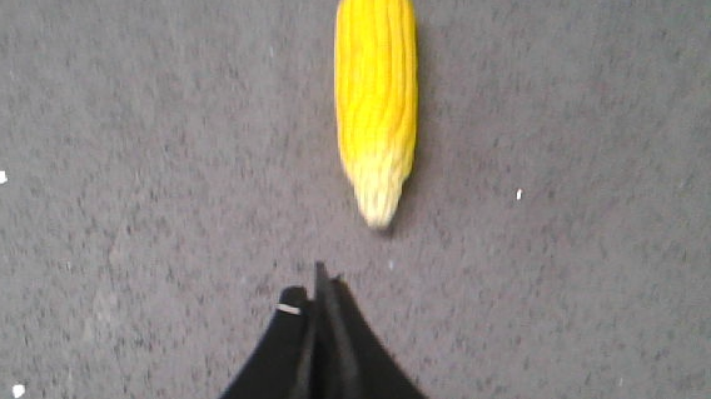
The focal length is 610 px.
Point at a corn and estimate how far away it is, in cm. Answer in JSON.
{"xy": [376, 28], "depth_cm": 37.2}
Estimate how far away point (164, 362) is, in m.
0.291
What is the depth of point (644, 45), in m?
0.424
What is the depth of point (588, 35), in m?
0.432
